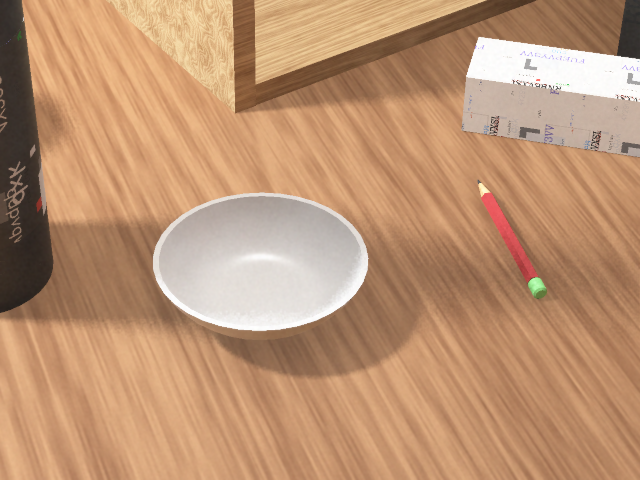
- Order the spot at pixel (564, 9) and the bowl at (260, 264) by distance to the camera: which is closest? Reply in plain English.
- Pretty sure it's the bowl at (260, 264).
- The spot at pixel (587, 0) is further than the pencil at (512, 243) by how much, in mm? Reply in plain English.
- By about 212 mm.
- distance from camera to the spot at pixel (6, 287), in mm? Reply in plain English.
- That's 780 mm.
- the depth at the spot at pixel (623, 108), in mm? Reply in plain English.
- Approximately 882 mm.
